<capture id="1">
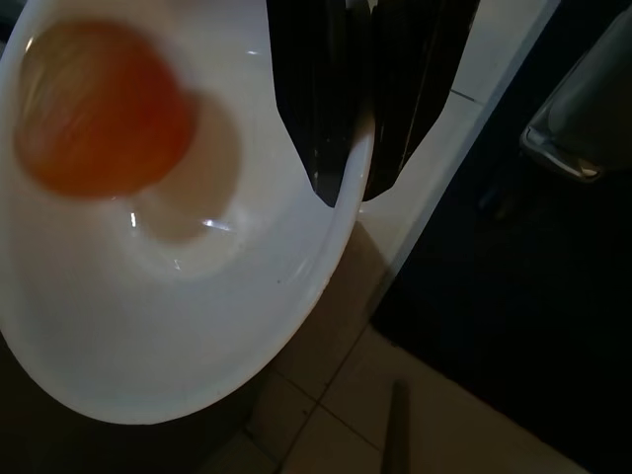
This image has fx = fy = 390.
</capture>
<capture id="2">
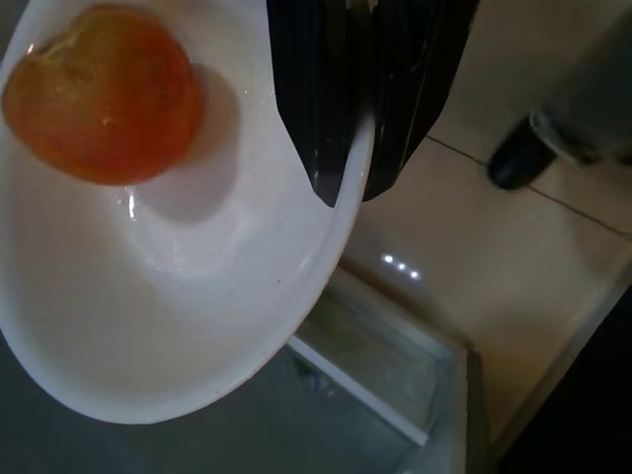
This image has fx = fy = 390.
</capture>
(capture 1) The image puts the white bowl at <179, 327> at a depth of 12.6cm.
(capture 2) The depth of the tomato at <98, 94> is 10.7cm.
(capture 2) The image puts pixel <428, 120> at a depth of 7.6cm.
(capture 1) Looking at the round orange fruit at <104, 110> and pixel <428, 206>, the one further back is pixel <428, 206>.
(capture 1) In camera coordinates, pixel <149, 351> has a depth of 12.0cm.
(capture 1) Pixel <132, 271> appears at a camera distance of 14.8cm.
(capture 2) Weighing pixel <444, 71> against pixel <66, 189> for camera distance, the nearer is pixel <444, 71>.
